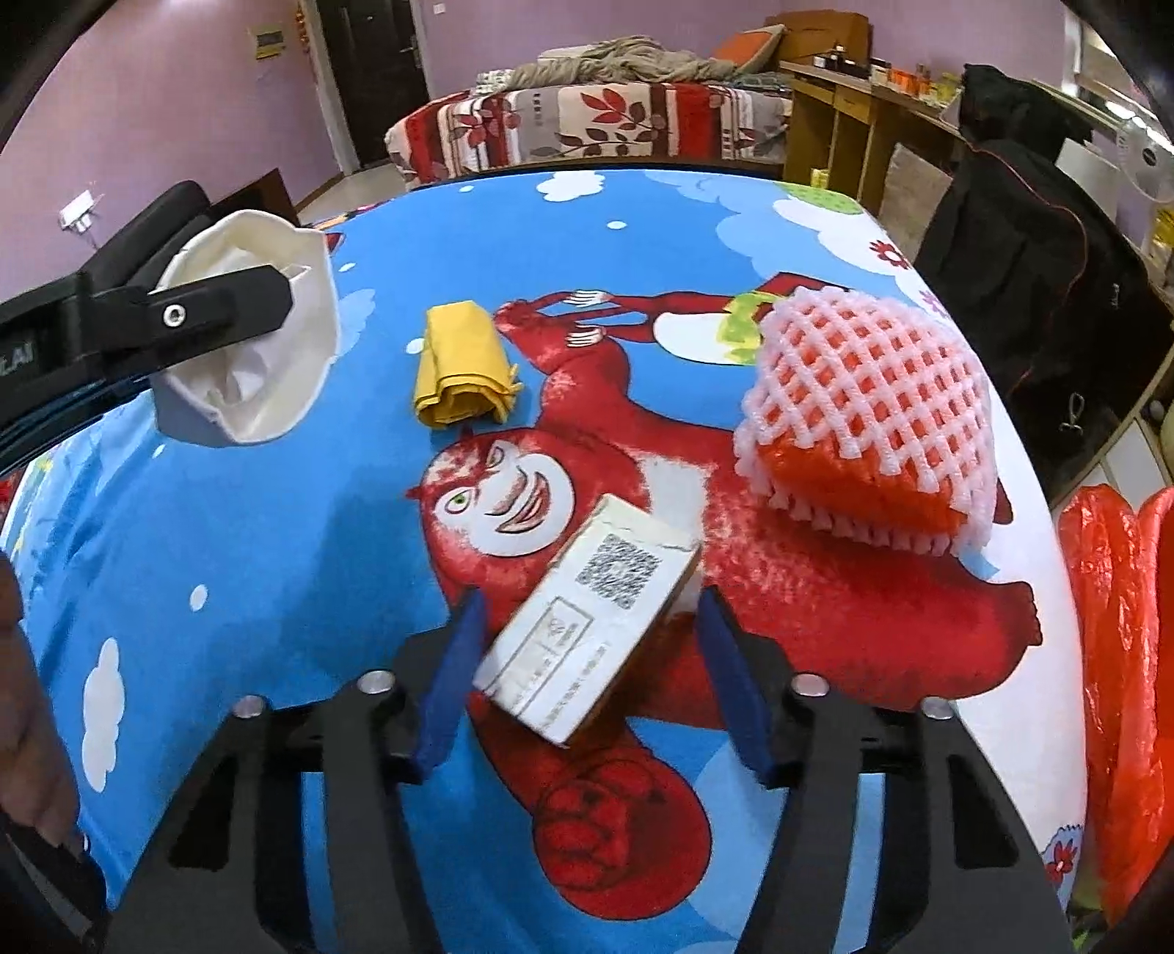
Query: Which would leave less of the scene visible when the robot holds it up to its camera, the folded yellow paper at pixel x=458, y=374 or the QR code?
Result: the folded yellow paper
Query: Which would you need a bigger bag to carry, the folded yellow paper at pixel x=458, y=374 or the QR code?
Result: the folded yellow paper
